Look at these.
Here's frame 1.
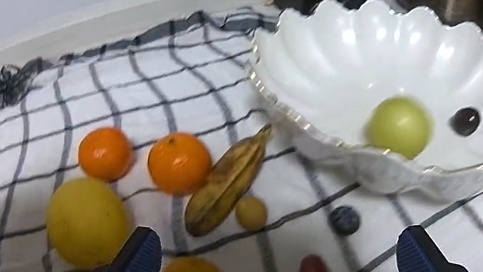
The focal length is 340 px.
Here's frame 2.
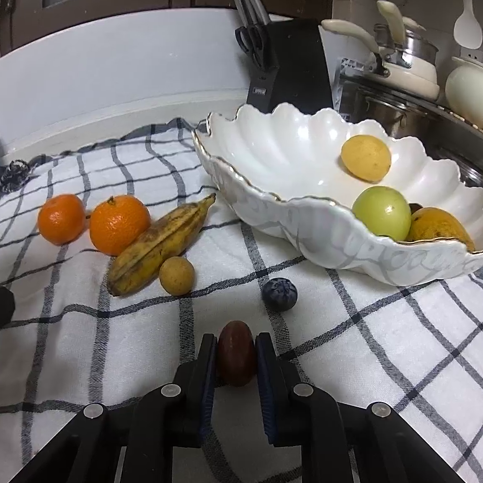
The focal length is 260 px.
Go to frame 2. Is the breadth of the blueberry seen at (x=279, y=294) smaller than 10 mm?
No.
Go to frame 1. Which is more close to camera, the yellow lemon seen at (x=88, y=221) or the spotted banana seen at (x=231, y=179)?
The nearer one is the yellow lemon.
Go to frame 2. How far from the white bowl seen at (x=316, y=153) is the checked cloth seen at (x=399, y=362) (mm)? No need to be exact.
The distance is about 260 mm.
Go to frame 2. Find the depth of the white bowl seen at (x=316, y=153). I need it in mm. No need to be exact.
Close to 287 mm.
